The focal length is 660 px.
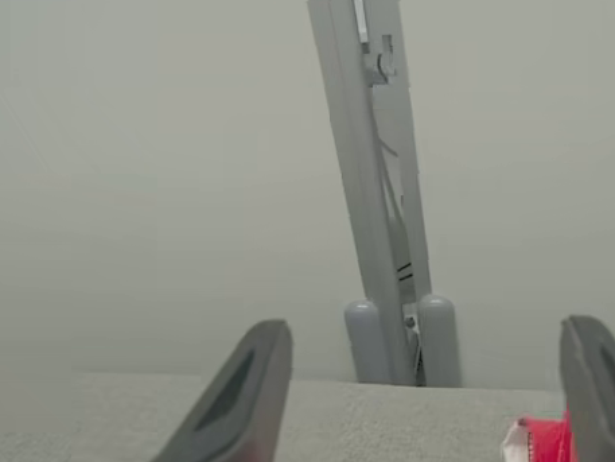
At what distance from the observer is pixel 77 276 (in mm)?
796

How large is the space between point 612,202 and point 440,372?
0.885 ft

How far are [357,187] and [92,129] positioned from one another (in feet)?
0.870

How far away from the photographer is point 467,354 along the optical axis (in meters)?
0.718

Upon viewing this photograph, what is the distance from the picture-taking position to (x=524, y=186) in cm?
59.5

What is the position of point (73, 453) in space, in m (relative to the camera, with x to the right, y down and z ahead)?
(-0.121, 0.117, 0.372)

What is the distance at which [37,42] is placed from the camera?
658mm

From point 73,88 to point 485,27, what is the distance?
0.390 m

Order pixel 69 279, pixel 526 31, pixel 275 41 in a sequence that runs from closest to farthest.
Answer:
1. pixel 526 31
2. pixel 275 41
3. pixel 69 279

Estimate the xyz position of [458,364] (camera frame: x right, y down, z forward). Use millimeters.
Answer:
(167, 149, 727)

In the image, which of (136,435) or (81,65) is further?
(81,65)

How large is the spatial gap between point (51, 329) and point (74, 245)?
0.139 m

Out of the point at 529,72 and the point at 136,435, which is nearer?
the point at 136,435

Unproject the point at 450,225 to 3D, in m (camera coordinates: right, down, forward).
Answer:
(0.139, -0.005, 0.641)

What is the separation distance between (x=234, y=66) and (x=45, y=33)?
18.1cm

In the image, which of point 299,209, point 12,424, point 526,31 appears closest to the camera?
point 12,424

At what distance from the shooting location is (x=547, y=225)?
60.8 cm

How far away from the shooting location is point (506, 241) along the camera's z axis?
63.1 cm

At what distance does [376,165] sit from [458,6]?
6.55 inches

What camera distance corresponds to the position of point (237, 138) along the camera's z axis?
2.132ft

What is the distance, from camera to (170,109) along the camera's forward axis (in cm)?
65.5

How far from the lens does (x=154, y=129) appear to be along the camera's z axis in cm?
67.0

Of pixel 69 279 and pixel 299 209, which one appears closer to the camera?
pixel 299 209
